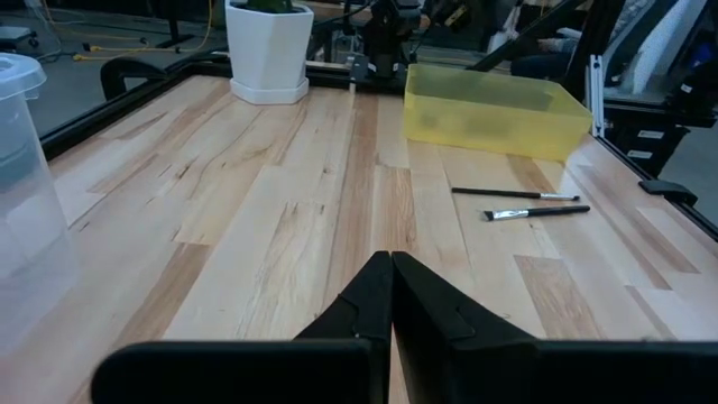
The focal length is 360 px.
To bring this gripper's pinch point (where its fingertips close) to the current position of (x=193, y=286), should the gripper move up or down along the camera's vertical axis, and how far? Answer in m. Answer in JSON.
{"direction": "down", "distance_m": 0.042}

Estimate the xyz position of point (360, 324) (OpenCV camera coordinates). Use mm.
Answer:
(0, 21, 63)

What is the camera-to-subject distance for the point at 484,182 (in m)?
0.443

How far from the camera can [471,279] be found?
0.999 feet

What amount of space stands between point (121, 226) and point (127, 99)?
30.3 centimetres

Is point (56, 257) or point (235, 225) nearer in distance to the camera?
point (56, 257)

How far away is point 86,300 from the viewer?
254 millimetres

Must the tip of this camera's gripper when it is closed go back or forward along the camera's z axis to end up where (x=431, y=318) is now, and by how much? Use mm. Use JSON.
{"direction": "back", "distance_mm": 43}

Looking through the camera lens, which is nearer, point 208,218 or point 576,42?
point 208,218

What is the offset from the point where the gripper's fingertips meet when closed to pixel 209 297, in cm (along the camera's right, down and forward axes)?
(-12.2, 4.9, 15.6)

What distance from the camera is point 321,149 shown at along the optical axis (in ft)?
1.566

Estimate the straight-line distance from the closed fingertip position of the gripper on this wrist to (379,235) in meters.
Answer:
0.233

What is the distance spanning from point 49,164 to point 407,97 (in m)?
0.426

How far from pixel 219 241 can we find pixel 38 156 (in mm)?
136

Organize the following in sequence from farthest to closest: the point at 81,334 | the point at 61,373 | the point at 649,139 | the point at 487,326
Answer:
1. the point at 649,139
2. the point at 81,334
3. the point at 61,373
4. the point at 487,326

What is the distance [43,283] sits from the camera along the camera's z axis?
0.795 ft

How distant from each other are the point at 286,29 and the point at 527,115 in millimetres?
363

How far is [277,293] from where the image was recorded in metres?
0.274

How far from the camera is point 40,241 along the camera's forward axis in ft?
0.765

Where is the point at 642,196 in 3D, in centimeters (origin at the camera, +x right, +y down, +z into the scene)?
(34.9, -1.1, 44.7)

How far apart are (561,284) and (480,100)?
0.404 m

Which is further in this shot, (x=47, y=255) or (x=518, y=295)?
(x=518, y=295)

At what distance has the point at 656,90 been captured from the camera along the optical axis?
0.708 m

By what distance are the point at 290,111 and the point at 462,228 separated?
352 mm

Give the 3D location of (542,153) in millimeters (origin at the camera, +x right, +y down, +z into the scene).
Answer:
(253, -73, 506)

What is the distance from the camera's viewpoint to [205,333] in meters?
0.241

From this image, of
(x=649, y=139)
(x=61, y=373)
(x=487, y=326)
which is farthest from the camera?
(x=649, y=139)
